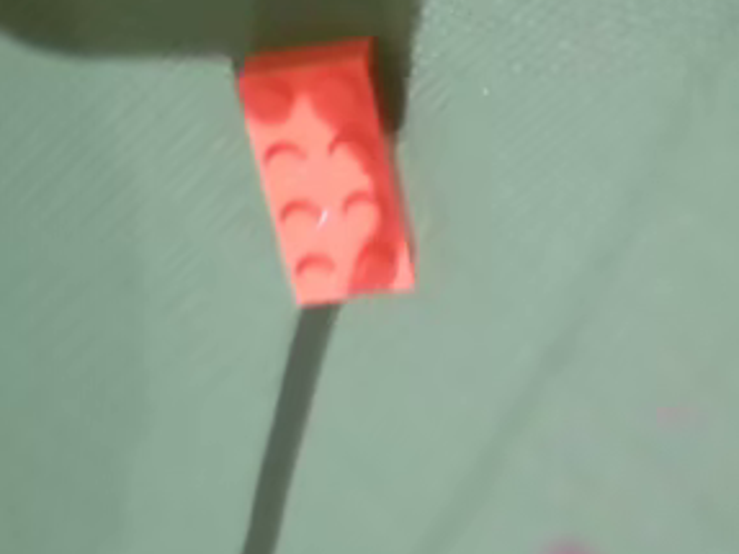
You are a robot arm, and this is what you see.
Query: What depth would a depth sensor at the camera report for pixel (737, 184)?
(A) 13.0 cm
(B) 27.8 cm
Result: (A) 13.0 cm
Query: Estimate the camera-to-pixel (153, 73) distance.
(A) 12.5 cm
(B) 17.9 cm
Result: (A) 12.5 cm
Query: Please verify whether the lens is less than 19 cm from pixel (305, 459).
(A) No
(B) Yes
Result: (B) Yes
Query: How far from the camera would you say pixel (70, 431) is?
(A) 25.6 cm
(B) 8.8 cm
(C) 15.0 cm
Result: (C) 15.0 cm
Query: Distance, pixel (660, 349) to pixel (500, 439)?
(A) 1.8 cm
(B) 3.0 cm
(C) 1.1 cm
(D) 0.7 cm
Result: (B) 3.0 cm
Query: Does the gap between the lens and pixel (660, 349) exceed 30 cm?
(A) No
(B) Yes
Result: (A) No
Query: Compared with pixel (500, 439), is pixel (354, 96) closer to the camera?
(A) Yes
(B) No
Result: (A) Yes
